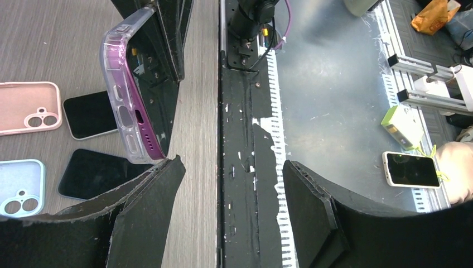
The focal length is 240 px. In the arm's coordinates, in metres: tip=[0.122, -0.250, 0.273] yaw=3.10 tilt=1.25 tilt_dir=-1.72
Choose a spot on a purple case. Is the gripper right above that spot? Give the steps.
Purple case: pixel (143, 150)
Spot straight below the gripper: (181, 202)
Error right in the image ≈ -0.051 m
Error up in the image ≈ 0.003 m
Image right, in the arm's axes = (cos(yaw), sin(yaw)) = (cos(3.10), sin(3.10)) = (-0.999, 0.042)
Image up, in the arm's axes = (-sin(yaw), cos(yaw)) = (-0.042, -0.999)
Move = error right × image right + error up × image up = -0.051 × (-0.999, 0.042) + 0.003 × (-0.042, -0.999) = (0.051, -0.005) m
New position = tip + move = (0.122, -0.250) + (0.051, -0.005) = (0.173, -0.255) m
Distance to move = √(0.051² + (-0.005)²) = 0.051 m
Lined up (within 0.02 m)? 0.051 ≥ 0.02, so no
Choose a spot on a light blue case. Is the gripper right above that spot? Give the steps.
Light blue case: pixel (22, 172)
Spot straight below the gripper: (181, 202)
Error right in the image ≈ -0.215 m
Error up in the image ≈ 0.031 m
Image right, in the arm's axes = (cos(yaw), sin(yaw)) = (cos(3.10), sin(3.10)) = (-0.999, 0.042)
Image up, in the arm's axes = (-sin(yaw), cos(yaw)) = (-0.042, -0.999)
Move = error right × image right + error up × image up = -0.215 × (-0.999, 0.042) + 0.031 × (-0.042, -0.999) = (0.213, -0.040) m
New position = tip + move = (0.122, -0.250) + (0.213, -0.040) = (0.335, -0.290) m
Distance to move = √(0.213² + (-0.040)²) = 0.217 m
Lined up (within 0.02 m)? 0.217 ≥ 0.02, so no
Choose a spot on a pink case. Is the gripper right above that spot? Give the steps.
Pink case: pixel (30, 107)
Spot straight below the gripper: (181, 202)
Error right in the image ≈ -0.229 m
Error up in the image ≈ 0.126 m
Image right, in the arm's axes = (cos(yaw), sin(yaw)) = (cos(3.10), sin(3.10)) = (-0.999, 0.042)
Image up, in the arm's axes = (-sin(yaw), cos(yaw)) = (-0.042, -0.999)
Move = error right × image right + error up × image up = -0.229 × (-0.999, 0.042) + 0.126 × (-0.042, -0.999) = (0.223, -0.135) m
New position = tip + move = (0.122, -0.250) + (0.223, -0.135) = (0.345, -0.385) m
Distance to move = √(0.223² + (-0.135)²) = 0.261 m
Lined up (within 0.02 m)? 0.261 ≥ 0.02, so no
